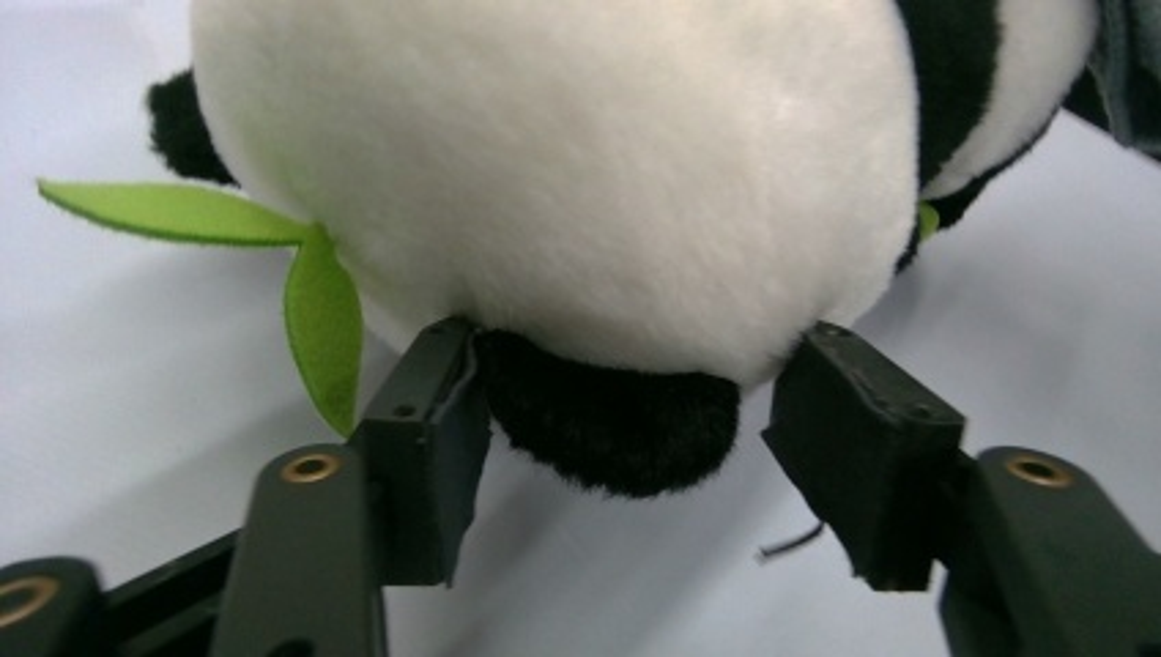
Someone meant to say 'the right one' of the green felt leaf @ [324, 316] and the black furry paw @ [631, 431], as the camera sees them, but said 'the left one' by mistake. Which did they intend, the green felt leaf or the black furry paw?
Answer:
the black furry paw
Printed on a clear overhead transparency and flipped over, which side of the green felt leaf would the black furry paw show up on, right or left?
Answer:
left
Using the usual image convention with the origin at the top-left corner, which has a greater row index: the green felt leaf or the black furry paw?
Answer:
the black furry paw
